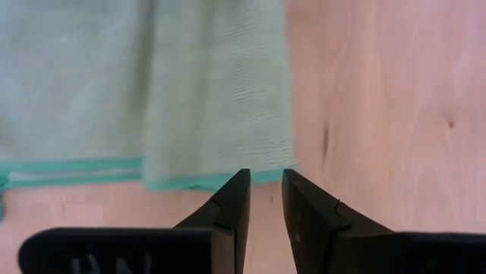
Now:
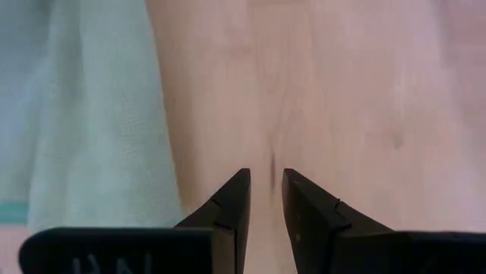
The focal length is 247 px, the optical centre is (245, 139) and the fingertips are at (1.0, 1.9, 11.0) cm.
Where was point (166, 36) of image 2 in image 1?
out of view
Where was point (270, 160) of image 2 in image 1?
[324, 128]
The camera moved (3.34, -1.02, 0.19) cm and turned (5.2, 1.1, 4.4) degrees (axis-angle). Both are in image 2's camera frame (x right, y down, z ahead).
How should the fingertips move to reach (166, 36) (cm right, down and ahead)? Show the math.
Match in image 1: out of view, so can't triangulate
Estimated depth: about 17.9 cm
Right of the camera = (x - centre x) * depth / focal length = (166 - 245) * 17.9 / 247 = -5.7 cm
Down from the camera = (y - centre y) * depth / focal length = (36 - 139) * 17.9 / 247 = -7.5 cm
Offset = (right, down, depth) - fingertips = (-5.7, -7.5, 17.9) - (1.0, 1.9, 11.0) = (-6.7, -9.4, 6.9) cm
Between the fingers? no
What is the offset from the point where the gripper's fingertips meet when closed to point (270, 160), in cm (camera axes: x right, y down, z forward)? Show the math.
Match in image 1: (324, 128)
Lens distortion: small
Without the rotation = (324, 128) rotated by (-5.2, -1.1, -4.4) degrees = (319, 145)
Shift in x = 319 - 270 = 49 px
Pixels from centre = 319 - 245 = 74 px
Depth = (focal length * move right - pixels from centre * move ahead) / shift = (247 * 3.34 - 74 * 0.19) / 49 = (824.98 - 14.06) / 49 = 810.92 / 49 = 16.5 cm
Right of the camera = (x - centre x) * depth / focal length = (270 - 245) * 16.5 / 247 = 1.7 cm
Down from the camera = (y - centre y) * depth / focal length = (160 - 139) * 16.5 / 247 = 1.4 cm
Offset = (right, down, depth) - fingertips = (1.7, 1.4, 16.5) - (1.0, 1.9, 11.0) = (0.7, -0.5, 5.5) cm
Between the fingers? no
